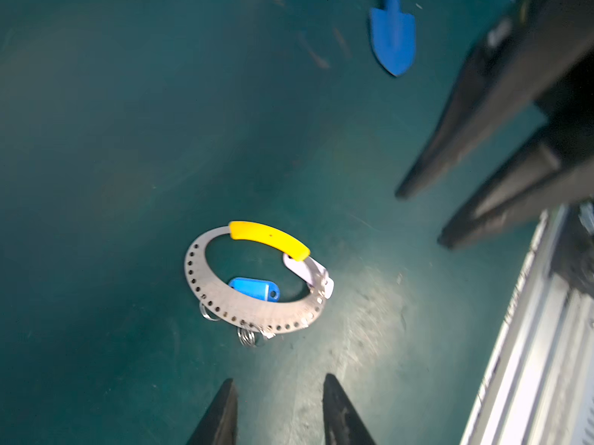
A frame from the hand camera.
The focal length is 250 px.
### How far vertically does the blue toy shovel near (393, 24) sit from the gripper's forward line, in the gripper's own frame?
Approximately 167 mm up.

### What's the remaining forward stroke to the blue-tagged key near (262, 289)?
Roughly 125 mm ahead of the tips.

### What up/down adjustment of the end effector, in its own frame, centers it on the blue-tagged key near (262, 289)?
The up/down offset of the blue-tagged key near (262, 289) from the tool axis, in the gripper's frame, is 61 mm down.

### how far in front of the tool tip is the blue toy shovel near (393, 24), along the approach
The blue toy shovel near (393, 24) is 355 mm ahead.

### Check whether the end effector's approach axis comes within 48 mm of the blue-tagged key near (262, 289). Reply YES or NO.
NO

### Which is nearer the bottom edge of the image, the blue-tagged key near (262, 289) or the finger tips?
The finger tips are closer to the bottom edge than the blue-tagged key near (262, 289).

